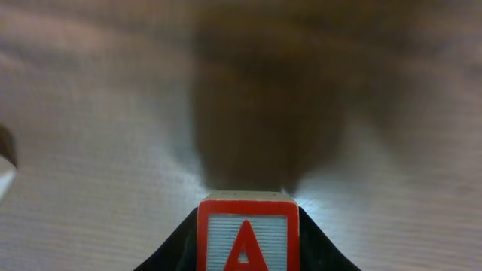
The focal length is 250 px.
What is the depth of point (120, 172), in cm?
10.7
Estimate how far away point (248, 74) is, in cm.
8.9
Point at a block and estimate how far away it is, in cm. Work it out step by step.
Pixel: (248, 220)
Endpoints: (197, 231), (298, 231)
Span in pixels = 298 - 197 = 101 px
True span ≈ 3.1 cm
Depth = focal length · true span / span in pixels = 250 · 3.1 / 101 = 7.7 cm
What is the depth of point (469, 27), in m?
0.078
